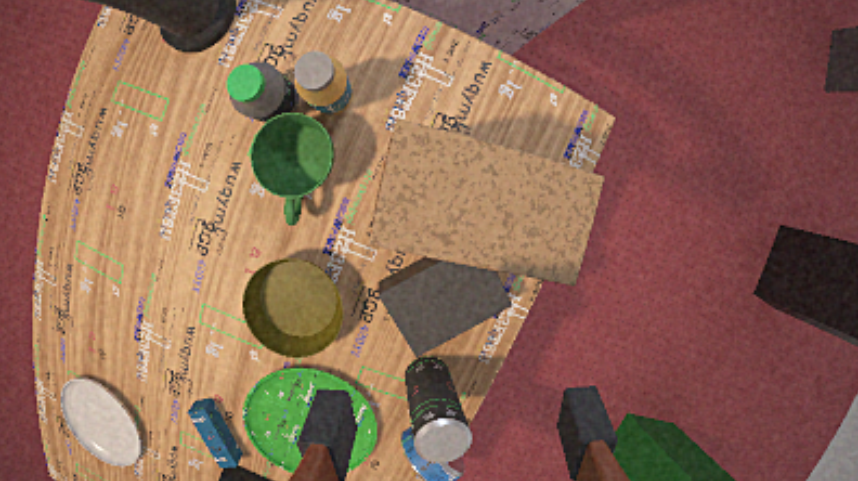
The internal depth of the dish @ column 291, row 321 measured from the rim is 3.3 cm.
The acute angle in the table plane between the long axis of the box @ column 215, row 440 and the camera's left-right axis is 77 deg.
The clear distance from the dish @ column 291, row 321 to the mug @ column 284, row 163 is 3.2 cm.
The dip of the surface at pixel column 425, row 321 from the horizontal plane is 0 deg.
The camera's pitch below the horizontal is 78 deg.
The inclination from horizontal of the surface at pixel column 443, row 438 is 0 deg.
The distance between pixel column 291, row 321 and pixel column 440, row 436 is 20.6 cm.
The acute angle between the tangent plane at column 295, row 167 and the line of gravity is 89 deg.
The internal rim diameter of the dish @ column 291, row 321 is 10.4 cm.
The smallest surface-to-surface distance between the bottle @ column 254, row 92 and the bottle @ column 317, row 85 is 1.3 cm.
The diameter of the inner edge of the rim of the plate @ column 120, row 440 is 14.8 cm.
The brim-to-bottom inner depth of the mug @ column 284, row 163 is 5.9 cm.
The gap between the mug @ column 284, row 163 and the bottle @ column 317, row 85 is 1.0 cm.
